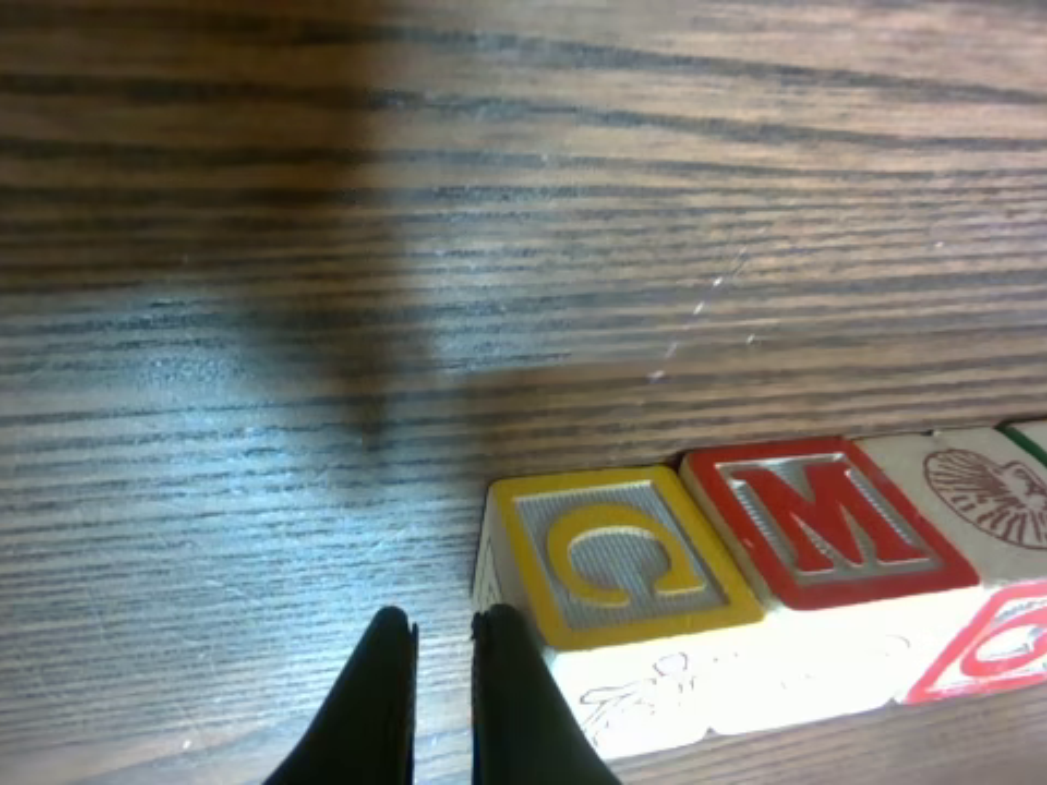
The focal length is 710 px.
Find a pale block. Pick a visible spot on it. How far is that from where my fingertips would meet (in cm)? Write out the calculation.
Where the fingertips would meet: at (426, 644), depth ≈ 9.5 cm
Pale block: at (1045, 548), depth ≈ 9.8 cm
Ahead = object depth − fingertip depth = 9.8 − 9.5 = 0.3 cm
Right of the fingertips ≈ 8.7 cm
Down from the fingertips ≈ -1.2 cm
Total distance = √(ahead² + right² + down²) = √(0.3² + 8.7² + (-1.2)²) = 8.8 cm
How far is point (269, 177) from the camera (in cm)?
7.2
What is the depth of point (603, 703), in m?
0.092
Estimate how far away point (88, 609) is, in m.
0.107
